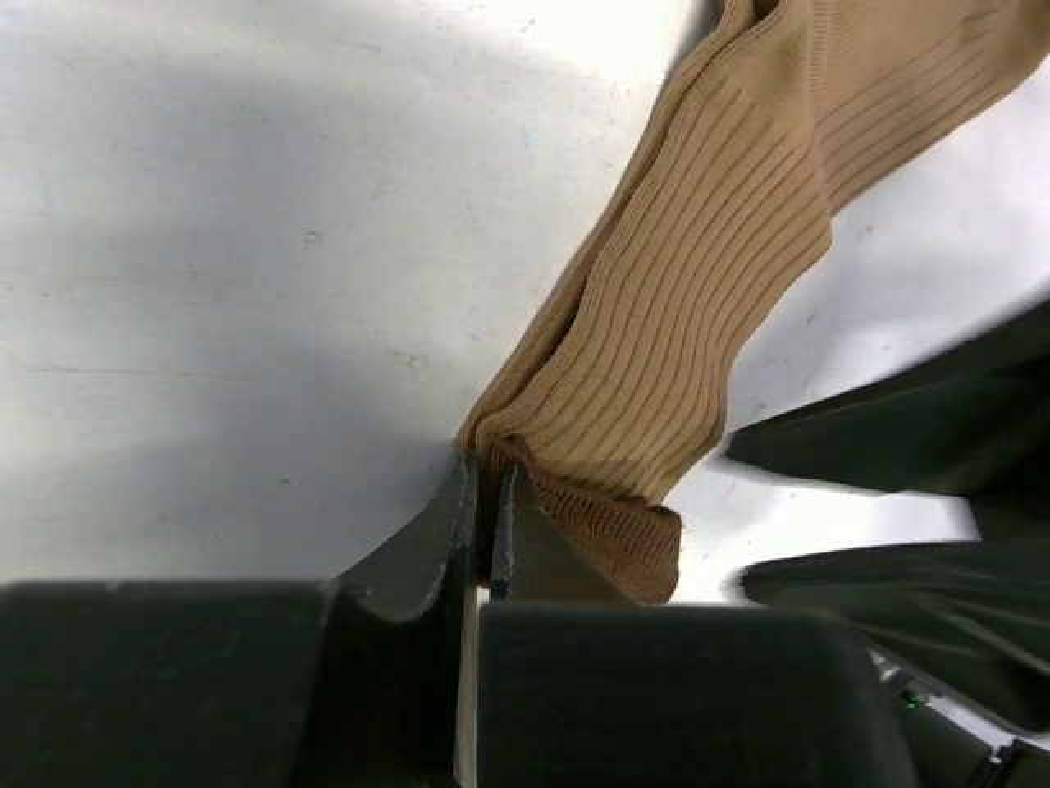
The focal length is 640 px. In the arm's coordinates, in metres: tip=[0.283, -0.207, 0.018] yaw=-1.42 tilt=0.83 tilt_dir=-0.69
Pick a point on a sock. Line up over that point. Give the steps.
Sock: at (808, 97)
Spot straight below the gripper: (471, 458)
Gap right in the image ≈ 0.103 m
Gap up in the image ≈ 0.085 m
Image right, in the arm's axes = (cos(yaw), sin(yaw)) = (cos(-1.42), sin(-1.42)) = (0.150, -0.989)
Image up, in the arm's axes = (-sin(yaw), cos(yaw)) = (0.989, 0.150)
Move = gap right · image right + gap up · image up = 0.103 · (0.150, -0.989) + 0.085 · (0.989, 0.150) = (0.100, -0.089) m
Goal = tip + move = (0.283, -0.207) + (0.100, -0.089) = (0.383, -0.296) m
Distance to move = √(0.100² + (-0.089)²) = 0.134 m
Lined up already (within 0.02 m)? 0.134 ≥ 0.02, so no
